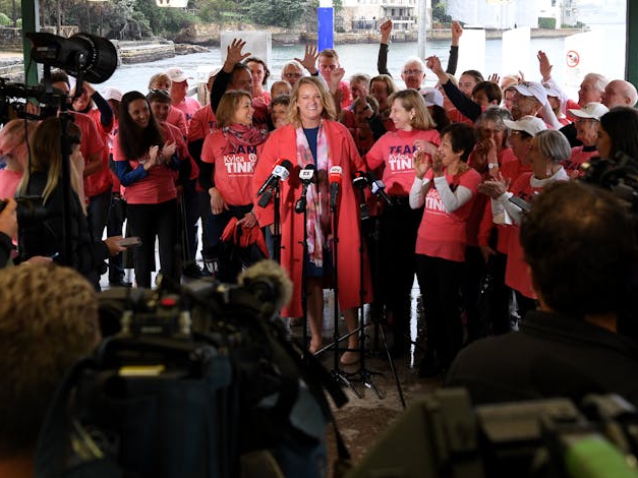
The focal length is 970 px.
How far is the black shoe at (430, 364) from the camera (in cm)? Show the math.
Opposite edges: (417, 367), (444, 367)
Actual span parallel to the image plane ≈ 14.5 cm
Apparent span = 444 − 417 = 27 px
Depth = focal length × actual span ÷ apparent span = 970 × 14.5 ÷ 27 = 520.9 cm
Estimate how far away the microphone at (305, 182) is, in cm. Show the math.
Opposite edges: (308, 164), (303, 212)
Actual span parallel to the image plane ≈ 24.8 cm
Apparent span = √((308 − 303)² + (212 − 164)²) = 48 px
Depth = focal length × actual span ÷ apparent span = 970 × 24.8 ÷ 48 = 501.2 cm
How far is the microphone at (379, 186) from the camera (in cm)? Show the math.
Opposite edges: (370, 171), (388, 205)
Actual span parallel to the image plane ≈ 20.3 cm
Apparent span = √((388 − 370)² + (205 − 171)²) = 38 px
Depth = focal length × actual span ÷ apparent span = 970 × 20.3 ÷ 38 = 518.2 cm
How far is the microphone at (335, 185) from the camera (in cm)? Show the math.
Opposite edges: (334, 165), (334, 210)
Actual span parallel to the image plane ≈ 24.0 cm
Apparent span = 210 − 165 = 45 px
Depth = focal length × actual span ÷ apparent span = 970 × 24.0 ÷ 45 = 517.3 cm
